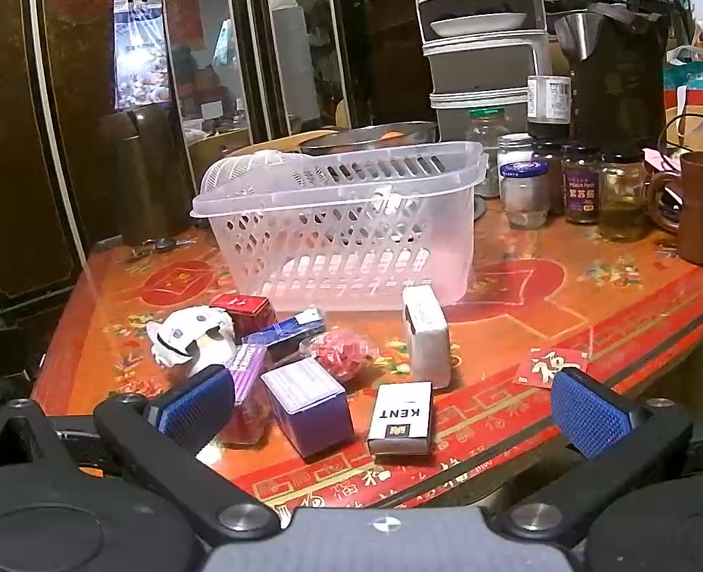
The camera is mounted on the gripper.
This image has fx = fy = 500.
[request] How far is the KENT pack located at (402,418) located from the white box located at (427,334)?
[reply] That's roughly 6.1 cm.
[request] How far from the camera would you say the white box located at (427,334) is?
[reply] I'd say 33.2 cm.
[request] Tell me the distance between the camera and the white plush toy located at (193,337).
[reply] Estimated at 38.4 cm.
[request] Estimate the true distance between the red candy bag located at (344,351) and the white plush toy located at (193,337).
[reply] Looks like 12.2 cm.
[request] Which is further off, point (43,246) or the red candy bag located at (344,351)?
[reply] Point (43,246) lies farther out.
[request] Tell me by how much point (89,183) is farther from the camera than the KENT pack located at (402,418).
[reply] The gap is 94.9 cm.
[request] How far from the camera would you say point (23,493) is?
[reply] Its depth is about 5.5 cm.
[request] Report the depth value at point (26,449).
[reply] It's about 7.9 cm away.
